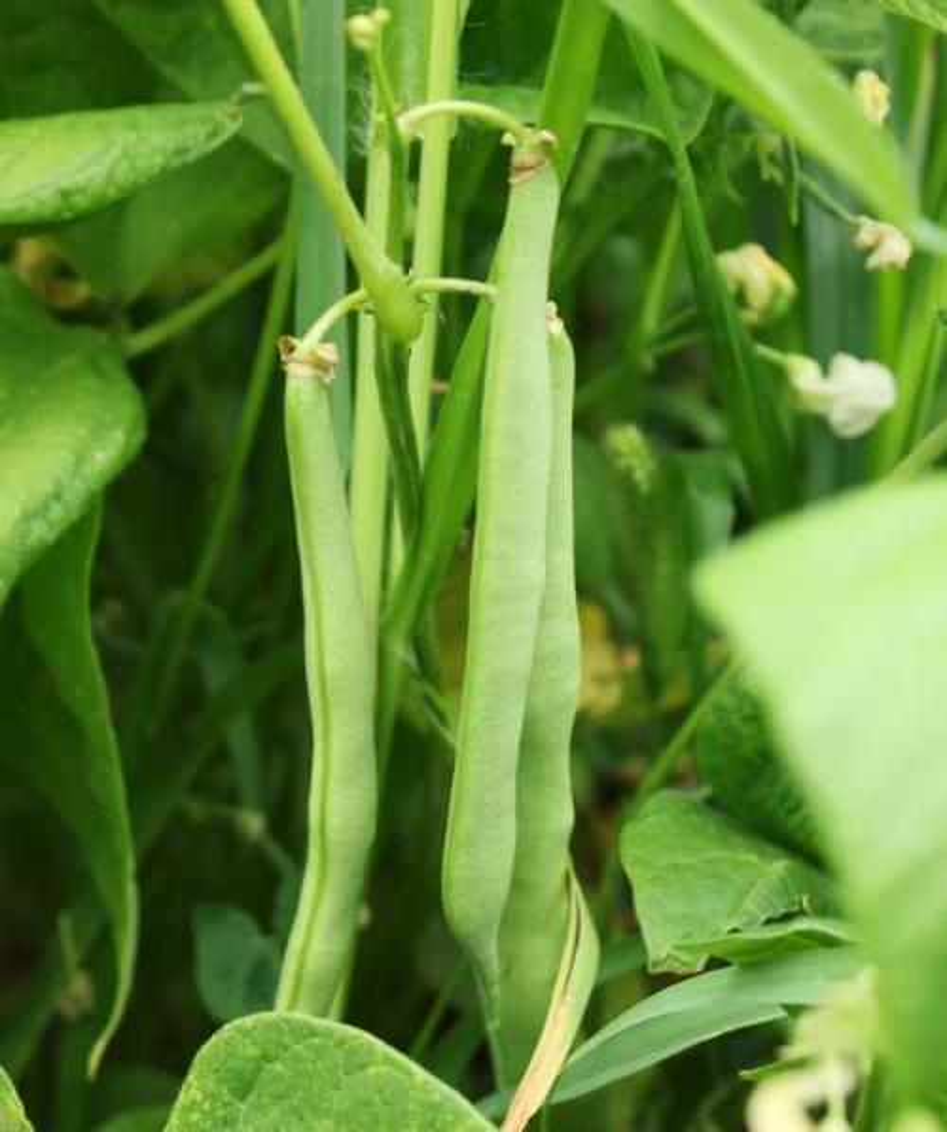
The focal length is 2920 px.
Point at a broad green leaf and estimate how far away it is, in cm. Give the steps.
Position in the image: (701, 1015)
Edges: (553, 1091), (857, 955)
Apparent span = sqrt((857 - 553)**2 + (1091 - 955)**2) = 333 px
Actual span ~ 5.4 cm
Distance = focal length * actual span / apparent span = 2920 * 5.4 / 333 = 47.4 cm
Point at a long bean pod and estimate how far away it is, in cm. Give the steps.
Position in the image: (504, 576)
Edges: (489, 1023), (535, 152)
Apparent span = sqrt((535 - 489)**2 + (1023 - 152)**2) = 872 px
Actual span ~ 13.2 cm
Distance = focal length * actual span / apparent span = 2920 * 13.2 / 872 = 44.2 cm
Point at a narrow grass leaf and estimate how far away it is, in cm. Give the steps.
Position in the image: (724, 318)
Edges: (629, 27), (777, 512)
Apparent span = sqrt((777 - 629)**2 + (512 - 27)**2) = 507 px
Actual span ~ 9.3 cm
Distance = focal length * actual span / apparent span = 2920 * 9.3 / 507 = 53.6 cm
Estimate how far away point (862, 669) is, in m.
0.31
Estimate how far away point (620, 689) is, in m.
0.68
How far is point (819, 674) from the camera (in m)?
0.31
